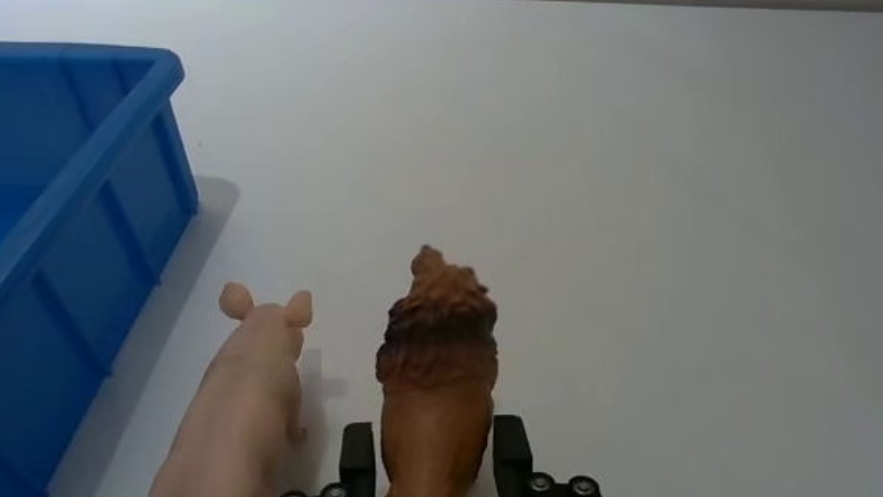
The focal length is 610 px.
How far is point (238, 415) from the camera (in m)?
0.16
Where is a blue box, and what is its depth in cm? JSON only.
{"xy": [62, 198], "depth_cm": 19.0}
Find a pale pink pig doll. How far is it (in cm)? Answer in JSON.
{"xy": [213, 494], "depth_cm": 14.5}
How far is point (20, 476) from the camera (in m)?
0.18
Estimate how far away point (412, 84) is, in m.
0.38
